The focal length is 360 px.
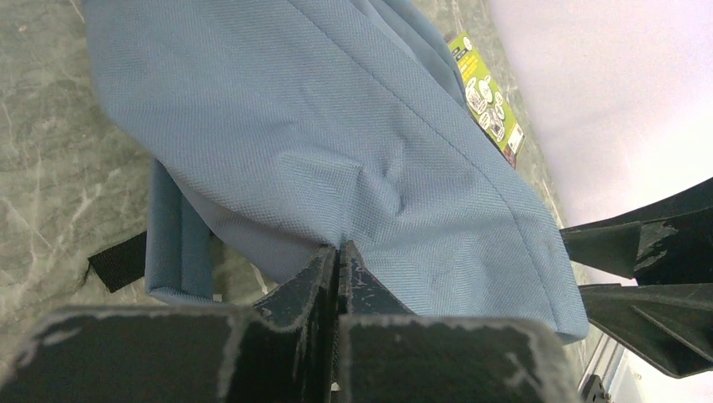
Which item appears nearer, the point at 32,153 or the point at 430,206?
the point at 430,206

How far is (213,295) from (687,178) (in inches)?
28.80

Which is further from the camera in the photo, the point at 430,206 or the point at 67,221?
the point at 67,221

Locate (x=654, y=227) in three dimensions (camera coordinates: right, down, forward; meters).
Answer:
(0.173, 0.014, 0.207)

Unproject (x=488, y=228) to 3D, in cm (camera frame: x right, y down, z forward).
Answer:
(5.8, 1.1, 15.9)

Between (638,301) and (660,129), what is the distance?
569 mm

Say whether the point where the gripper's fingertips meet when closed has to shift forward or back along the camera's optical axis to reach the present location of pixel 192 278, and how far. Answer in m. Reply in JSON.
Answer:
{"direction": "forward", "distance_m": 0.083}

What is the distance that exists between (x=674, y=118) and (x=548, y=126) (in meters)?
0.189

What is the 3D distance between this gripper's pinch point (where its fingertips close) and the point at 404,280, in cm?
3.0

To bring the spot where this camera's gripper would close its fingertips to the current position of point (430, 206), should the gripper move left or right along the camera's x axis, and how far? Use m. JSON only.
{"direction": "right", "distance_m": 0.037}

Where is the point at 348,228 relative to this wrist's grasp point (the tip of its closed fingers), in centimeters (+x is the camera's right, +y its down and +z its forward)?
(0.3, -0.8, -0.7)

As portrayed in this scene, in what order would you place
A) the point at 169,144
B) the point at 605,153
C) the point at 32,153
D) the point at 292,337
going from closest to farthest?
the point at 292,337 → the point at 169,144 → the point at 32,153 → the point at 605,153

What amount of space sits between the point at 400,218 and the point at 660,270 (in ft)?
0.655

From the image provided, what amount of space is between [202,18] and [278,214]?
8.9 centimetres

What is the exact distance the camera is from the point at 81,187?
0.223 metres

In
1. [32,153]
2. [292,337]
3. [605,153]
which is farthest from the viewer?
[605,153]

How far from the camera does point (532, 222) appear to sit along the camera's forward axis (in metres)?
0.158

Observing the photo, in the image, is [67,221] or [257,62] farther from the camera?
[67,221]

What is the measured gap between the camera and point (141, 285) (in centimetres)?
23.1

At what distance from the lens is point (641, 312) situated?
187 mm

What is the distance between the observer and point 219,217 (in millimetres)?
152

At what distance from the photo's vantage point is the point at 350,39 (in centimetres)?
14.8

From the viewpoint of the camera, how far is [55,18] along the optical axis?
23.5cm

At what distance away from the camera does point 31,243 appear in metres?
0.203

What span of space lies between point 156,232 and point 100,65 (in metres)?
0.102

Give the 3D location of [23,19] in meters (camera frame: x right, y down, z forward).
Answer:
(-0.206, -0.115, 0.224)

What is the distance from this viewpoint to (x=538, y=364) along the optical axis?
0.102 feet
